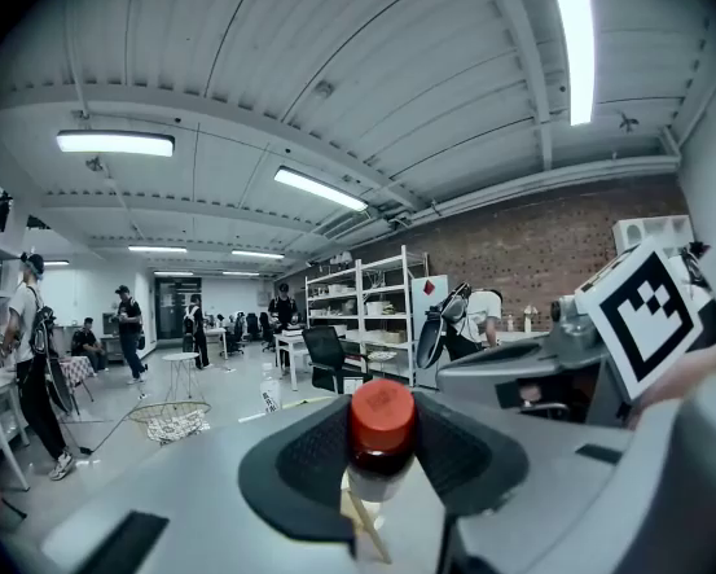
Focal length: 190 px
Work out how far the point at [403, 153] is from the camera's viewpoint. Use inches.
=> 79.3
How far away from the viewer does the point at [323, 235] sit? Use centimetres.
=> 399.8
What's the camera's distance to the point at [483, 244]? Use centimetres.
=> 242.8
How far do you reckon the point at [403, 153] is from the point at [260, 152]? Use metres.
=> 1.609
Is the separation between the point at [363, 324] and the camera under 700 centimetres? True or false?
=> true
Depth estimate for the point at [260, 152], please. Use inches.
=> 74.6
